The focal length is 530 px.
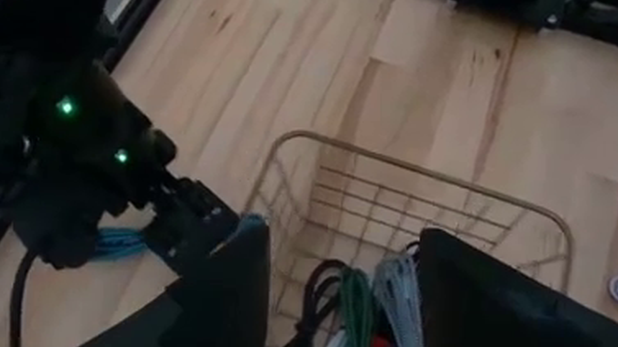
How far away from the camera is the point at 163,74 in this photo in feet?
1.850

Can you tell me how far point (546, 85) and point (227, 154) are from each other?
342mm

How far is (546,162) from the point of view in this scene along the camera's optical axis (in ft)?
1.714

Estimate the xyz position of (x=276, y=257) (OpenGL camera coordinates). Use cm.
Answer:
(-3.0, -7.7, -48.4)

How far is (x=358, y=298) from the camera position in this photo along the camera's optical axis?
44.7cm

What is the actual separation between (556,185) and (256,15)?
364mm

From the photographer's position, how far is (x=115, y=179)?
13.18 inches

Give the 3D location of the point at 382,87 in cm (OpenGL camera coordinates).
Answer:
(7.7, 9.1, -55.8)

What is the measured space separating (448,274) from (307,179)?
0.426 metres

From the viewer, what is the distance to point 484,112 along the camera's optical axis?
0.546 meters

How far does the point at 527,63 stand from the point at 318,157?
253mm

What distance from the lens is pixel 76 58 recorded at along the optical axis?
267 mm

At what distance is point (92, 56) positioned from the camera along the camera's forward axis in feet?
0.914

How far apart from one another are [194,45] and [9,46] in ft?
1.161

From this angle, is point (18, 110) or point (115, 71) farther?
point (115, 71)

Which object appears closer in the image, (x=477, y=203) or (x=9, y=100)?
(x=9, y=100)

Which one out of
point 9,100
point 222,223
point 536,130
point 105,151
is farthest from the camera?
point 536,130

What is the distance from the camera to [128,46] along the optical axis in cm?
57.8

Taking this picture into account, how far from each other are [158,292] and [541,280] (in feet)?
1.123

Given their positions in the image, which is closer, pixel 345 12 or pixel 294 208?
pixel 294 208

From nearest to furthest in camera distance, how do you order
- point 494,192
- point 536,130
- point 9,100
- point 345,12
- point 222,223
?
point 9,100 → point 222,223 → point 494,192 → point 536,130 → point 345,12

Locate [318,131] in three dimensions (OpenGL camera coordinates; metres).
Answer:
(0.010, 0.042, -0.535)

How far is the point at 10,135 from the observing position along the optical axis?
0.263 m
